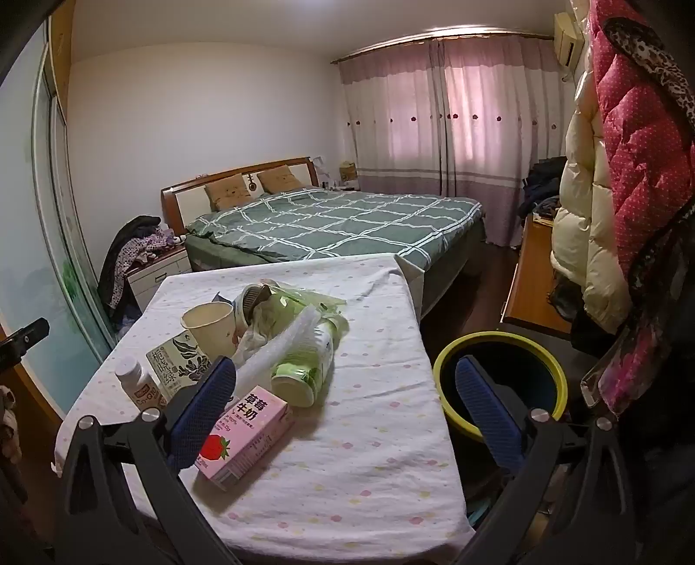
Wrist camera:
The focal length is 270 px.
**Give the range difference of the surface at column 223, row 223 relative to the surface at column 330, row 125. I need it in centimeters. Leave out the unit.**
-128

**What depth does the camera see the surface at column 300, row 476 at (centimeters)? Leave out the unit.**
21

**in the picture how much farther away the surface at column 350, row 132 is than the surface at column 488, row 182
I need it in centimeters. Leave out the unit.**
88

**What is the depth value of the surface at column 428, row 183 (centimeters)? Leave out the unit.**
290

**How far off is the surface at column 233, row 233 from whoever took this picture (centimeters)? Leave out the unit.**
178

